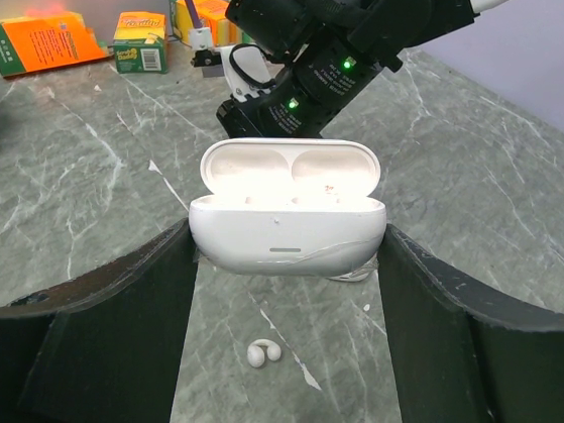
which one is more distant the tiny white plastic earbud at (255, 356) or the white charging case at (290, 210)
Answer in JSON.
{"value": "tiny white plastic earbud"}
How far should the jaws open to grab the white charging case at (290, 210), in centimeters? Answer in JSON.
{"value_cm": 6.4}
